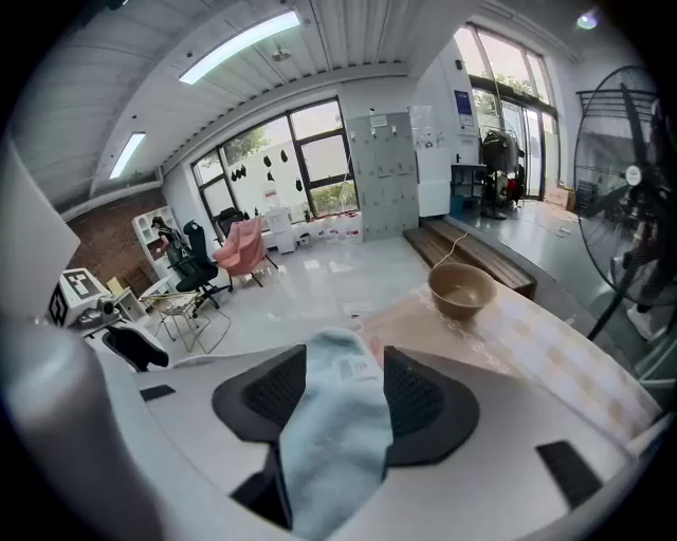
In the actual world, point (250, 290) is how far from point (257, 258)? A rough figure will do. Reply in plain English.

Between point (250, 290) and point (257, 258), the distance is 0.5 metres.

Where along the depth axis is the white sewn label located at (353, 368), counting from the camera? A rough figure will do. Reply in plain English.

The white sewn label located at (353, 368) appears at a camera distance of 0.2 metres.

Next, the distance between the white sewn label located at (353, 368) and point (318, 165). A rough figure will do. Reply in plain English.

A string stretched from the white sewn label located at (353, 368) to point (318, 165) would measure 3.3 metres.

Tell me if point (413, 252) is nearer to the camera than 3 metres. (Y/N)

Y

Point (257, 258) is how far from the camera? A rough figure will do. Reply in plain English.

The image puts point (257, 258) at a depth of 2.1 metres.

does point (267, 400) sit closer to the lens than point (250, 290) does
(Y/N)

Y

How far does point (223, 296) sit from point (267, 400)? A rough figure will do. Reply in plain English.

The segment joining point (267, 400) and point (223, 296) has a length of 2.6 metres.

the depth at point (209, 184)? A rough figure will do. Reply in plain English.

In camera coordinates, point (209, 184) has a depth of 2.9 metres.

